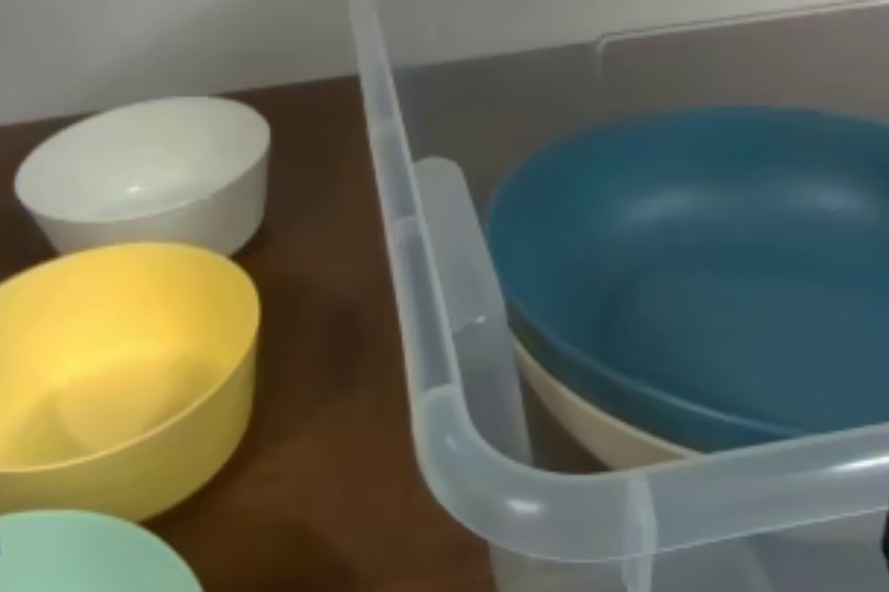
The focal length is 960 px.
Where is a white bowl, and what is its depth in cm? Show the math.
Position in the image: (145, 174)
Edges: (16, 175), (265, 175)
Size in pixels = 265 - 16 = 249 px
True size ≈ 12.1 cm
Depth = focal length · true size / size in pixels = 960 · 12.1 / 249 = 46.7 cm
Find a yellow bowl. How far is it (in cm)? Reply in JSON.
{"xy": [80, 382], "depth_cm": 37.3}
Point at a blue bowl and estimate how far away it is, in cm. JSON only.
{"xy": [790, 271], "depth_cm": 36.5}
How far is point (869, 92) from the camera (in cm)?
42.0
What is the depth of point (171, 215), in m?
0.409
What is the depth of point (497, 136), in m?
0.405
